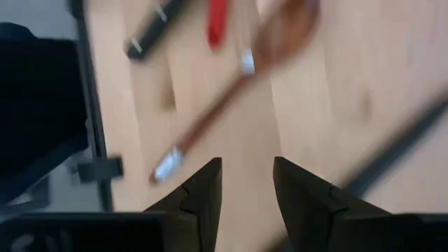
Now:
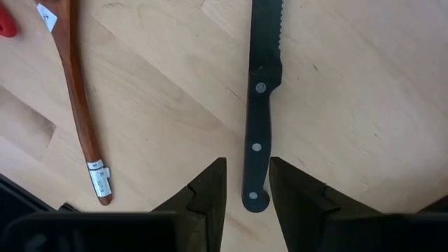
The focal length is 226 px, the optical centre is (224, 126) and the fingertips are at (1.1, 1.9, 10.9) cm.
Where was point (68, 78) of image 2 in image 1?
[217, 98]
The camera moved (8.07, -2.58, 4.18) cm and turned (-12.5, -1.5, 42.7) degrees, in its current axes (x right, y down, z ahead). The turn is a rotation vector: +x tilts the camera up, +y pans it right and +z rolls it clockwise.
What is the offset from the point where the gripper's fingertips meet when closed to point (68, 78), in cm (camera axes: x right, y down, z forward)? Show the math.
Same point in image 1: (217, 98)
Lens distortion: small
With the camera's turn undone = (217, 98) rotated by (12.5, 1.5, -42.7) degrees = (186, 61)
Shift in x = 186 − 68 = 118 px
Pixels from centre = 186 − 224 = -38 px
Depth = (focal length × move right − pixels from centre × move ahead) / shift = (226 × 8.07 − (-38) × 4.18) / 118 = (1823.82 − (-158.84)) / 118 = 1982.66 / 118 = 16.8 cm
Right of the camera ≈ -11.8 cm
Down from the camera ≈ -3.7 cm
From the fingertips = (right, down, depth) − fingertips = (-11.8, -3.7, 16.8) − (1.1, 1.9, 10.9) = (-12.9, -5.6, 5.9) cm
Would the fingertips close on that exact spot? no
